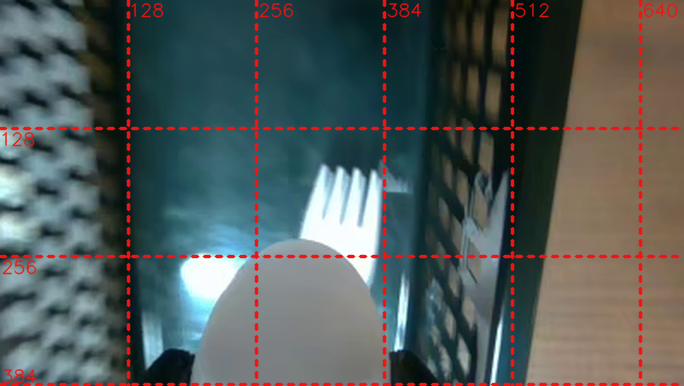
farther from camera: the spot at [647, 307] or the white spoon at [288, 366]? spot at [647, 307]
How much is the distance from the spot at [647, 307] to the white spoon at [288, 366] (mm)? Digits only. 160
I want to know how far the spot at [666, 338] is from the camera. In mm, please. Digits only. 205
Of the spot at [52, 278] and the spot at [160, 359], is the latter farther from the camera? nope
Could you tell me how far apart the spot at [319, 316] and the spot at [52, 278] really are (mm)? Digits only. 100
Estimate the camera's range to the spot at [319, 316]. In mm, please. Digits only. 91
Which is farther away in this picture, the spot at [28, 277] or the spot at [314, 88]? spot at [314, 88]
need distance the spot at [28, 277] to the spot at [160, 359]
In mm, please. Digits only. 74
